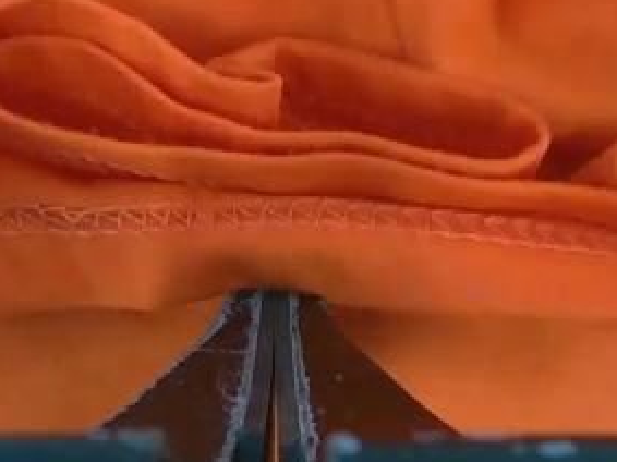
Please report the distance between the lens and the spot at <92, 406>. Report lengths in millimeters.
155
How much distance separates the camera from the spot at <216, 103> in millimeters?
134
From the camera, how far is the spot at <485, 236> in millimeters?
133
